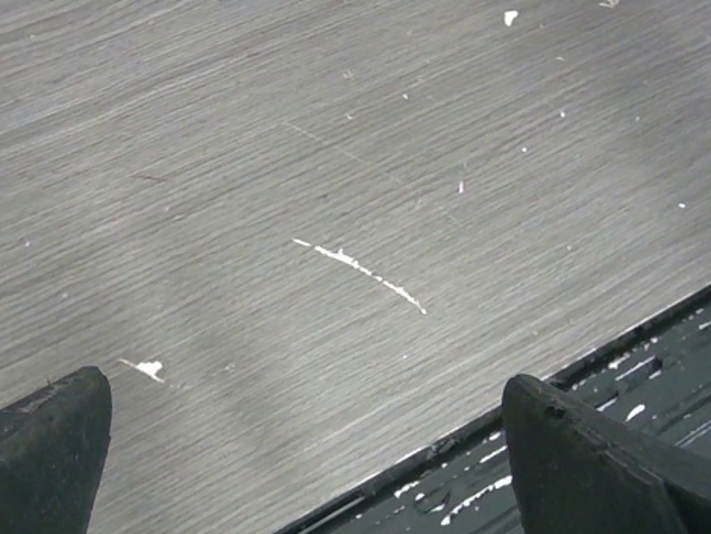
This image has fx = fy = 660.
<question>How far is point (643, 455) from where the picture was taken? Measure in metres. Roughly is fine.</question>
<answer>approximately 0.09 m</answer>
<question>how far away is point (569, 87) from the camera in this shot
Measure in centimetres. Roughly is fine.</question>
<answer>approximately 39 cm</answer>
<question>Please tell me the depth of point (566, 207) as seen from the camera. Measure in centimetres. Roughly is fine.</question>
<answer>approximately 38 cm</answer>
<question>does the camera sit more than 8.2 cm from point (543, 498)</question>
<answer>yep</answer>
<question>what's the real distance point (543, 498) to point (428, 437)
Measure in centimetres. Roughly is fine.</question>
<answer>approximately 22 cm</answer>
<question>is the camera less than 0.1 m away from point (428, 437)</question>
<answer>nope</answer>
